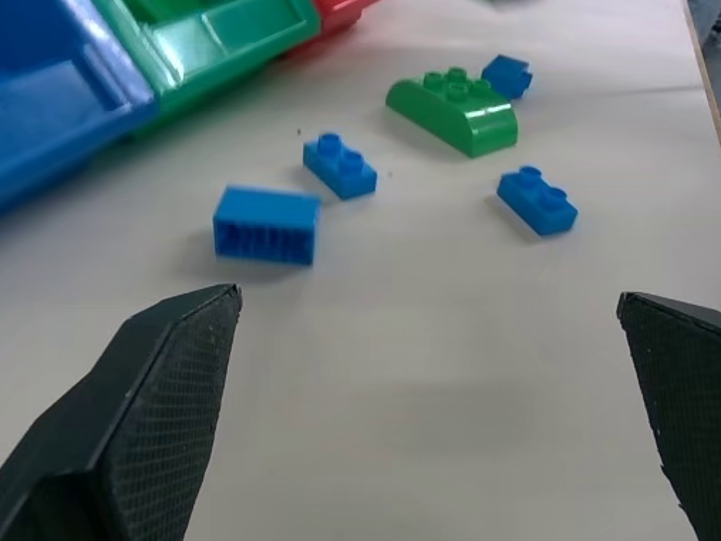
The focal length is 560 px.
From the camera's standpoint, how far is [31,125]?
166mm

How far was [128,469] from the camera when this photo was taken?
62 millimetres

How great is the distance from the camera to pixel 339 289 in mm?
182

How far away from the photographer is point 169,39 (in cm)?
21.7

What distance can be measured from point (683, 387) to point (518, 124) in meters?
0.237

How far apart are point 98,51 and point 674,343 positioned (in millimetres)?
193

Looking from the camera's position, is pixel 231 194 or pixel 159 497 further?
pixel 231 194

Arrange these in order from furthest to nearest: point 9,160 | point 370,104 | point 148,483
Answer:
point 370,104 → point 9,160 → point 148,483

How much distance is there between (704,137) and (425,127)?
161mm

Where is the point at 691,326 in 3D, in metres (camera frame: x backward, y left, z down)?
(-0.078, -0.048, 0.008)

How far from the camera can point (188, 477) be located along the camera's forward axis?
7.6 centimetres

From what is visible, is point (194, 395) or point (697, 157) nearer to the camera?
point (194, 395)

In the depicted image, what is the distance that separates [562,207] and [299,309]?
112mm

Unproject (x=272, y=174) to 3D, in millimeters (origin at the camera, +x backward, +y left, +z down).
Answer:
(-232, 36, -39)

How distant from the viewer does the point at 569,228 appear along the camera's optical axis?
0.221m

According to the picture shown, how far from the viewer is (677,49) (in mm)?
421

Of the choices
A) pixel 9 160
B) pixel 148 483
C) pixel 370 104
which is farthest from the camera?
pixel 370 104

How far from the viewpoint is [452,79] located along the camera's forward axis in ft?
0.916

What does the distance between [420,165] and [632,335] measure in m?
0.167

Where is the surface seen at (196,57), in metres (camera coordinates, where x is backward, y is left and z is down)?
(-0.225, 0.065, -0.085)

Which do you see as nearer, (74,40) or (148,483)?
(148,483)

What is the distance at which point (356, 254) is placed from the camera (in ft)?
0.647

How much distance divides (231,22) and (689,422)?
0.779ft
